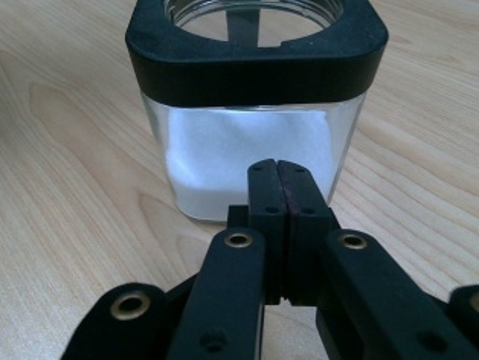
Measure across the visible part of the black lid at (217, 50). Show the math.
Physical size ≈ 6.5 cm
Edge pixels: (128, 50), (382, 50)
Apparent size = 382 - 128 = 254 px
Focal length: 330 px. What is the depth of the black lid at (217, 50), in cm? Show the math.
Distance from the camera = focal length · physical size / apparent size = 330 · 6.5 / 254 = 8.4 cm
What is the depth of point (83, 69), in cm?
22.6
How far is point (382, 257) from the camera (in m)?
0.067
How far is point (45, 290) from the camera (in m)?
0.127
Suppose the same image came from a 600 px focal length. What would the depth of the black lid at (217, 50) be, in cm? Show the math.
Distance from the camera = focal length · physical size / apparent size = 600 · 6.5 / 254 = 15.4 cm
